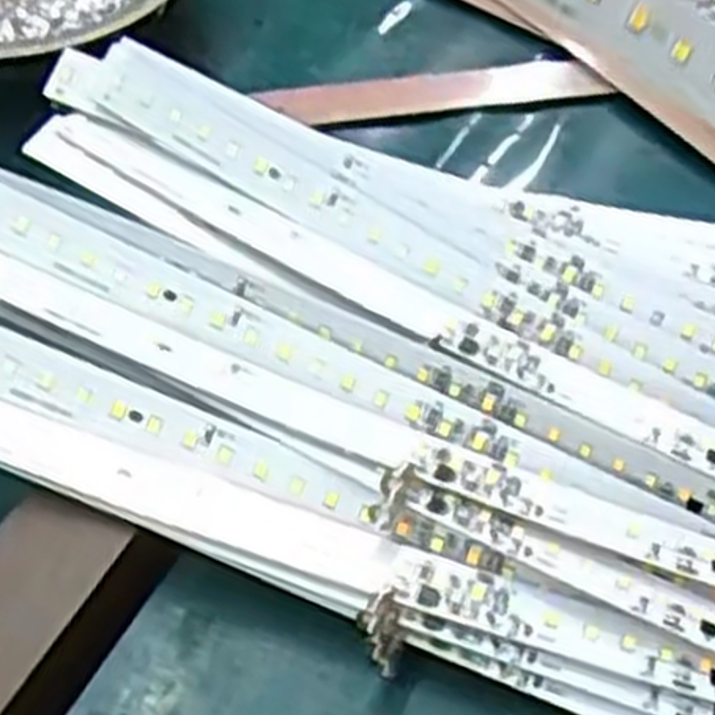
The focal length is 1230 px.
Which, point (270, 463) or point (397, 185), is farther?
point (397, 185)

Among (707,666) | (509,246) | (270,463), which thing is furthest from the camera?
(509,246)

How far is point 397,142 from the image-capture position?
0.431 meters

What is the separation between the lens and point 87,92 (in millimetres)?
386

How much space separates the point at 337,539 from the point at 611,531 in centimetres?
7.1

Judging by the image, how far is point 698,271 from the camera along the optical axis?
377mm

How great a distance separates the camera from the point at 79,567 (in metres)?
0.315

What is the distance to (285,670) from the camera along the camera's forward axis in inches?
12.42

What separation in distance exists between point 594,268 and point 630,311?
0.018 m

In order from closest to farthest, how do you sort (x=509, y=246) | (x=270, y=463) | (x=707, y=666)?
1. (x=707, y=666)
2. (x=270, y=463)
3. (x=509, y=246)

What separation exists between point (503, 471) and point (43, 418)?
12.0cm

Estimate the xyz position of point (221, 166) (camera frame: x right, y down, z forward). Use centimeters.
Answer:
(-4.0, -5.7, 38.0)

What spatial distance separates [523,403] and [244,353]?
0.078m

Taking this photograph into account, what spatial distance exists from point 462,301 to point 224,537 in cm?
10.1

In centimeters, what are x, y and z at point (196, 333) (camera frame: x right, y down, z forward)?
(-4.4, -0.6, 34.8)

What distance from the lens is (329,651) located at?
0.318 m

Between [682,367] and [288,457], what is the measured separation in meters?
0.120

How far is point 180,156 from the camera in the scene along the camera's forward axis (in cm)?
38.2

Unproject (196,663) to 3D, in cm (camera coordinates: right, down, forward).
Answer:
(-4.1, 7.9, 31.8)

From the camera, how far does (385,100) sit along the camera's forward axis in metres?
0.435

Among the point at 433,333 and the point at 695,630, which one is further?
the point at 433,333

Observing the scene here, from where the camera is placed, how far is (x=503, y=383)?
0.338m
